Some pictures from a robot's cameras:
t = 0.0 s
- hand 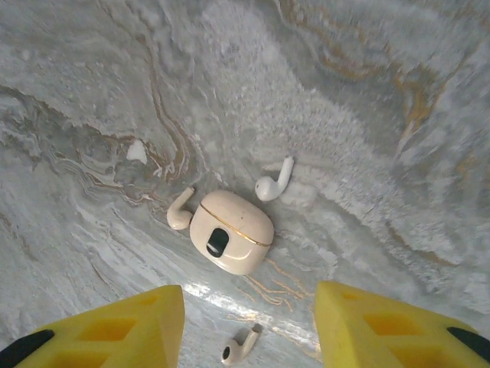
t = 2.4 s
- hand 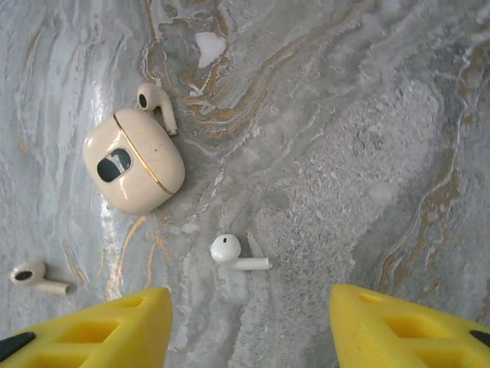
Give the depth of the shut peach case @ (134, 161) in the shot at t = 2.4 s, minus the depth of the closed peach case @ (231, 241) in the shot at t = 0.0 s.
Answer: -3.2 cm.
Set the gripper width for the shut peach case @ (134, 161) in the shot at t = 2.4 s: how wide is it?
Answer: 4.3 cm.
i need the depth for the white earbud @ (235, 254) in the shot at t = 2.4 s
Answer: 15.9 cm.
